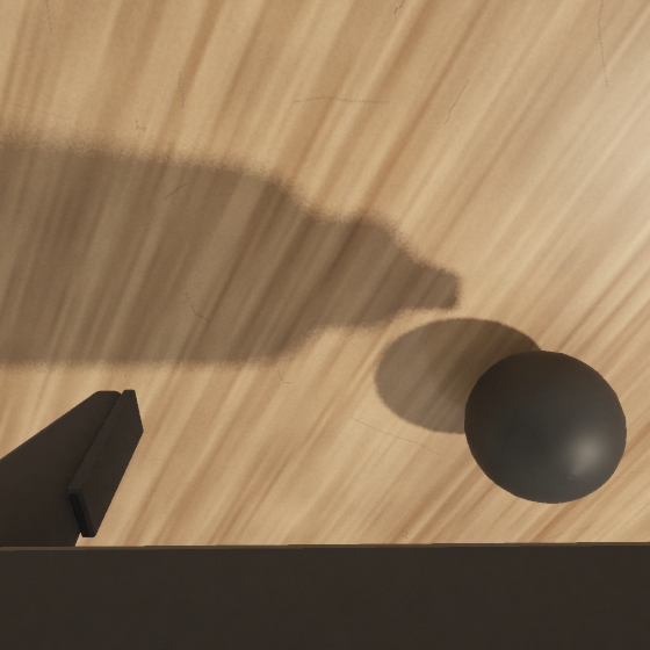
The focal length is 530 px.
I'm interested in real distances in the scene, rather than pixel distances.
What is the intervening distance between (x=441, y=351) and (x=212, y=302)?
0.07 metres

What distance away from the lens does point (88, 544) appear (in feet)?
0.63

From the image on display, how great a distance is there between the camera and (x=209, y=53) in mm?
121

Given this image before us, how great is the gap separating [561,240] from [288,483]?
0.11 meters

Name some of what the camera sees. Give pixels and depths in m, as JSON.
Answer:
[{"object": "ball", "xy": [544, 426], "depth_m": 0.123}]

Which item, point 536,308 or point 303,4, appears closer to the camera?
point 303,4

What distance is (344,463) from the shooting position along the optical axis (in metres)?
0.17

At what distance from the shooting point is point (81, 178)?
0.438 ft

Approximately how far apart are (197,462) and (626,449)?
0.455 ft

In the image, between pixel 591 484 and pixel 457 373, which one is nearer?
pixel 591 484

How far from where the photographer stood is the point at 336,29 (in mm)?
119

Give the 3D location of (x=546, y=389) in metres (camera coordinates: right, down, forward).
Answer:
(0.053, 0.015, 0.126)

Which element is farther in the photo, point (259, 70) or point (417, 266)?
point (417, 266)

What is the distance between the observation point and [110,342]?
6.07 inches

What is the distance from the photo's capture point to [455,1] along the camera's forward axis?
0.12 meters

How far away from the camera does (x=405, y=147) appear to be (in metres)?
0.13

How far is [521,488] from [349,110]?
0.10 m

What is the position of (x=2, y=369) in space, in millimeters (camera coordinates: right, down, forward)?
(-96, 13, 158)
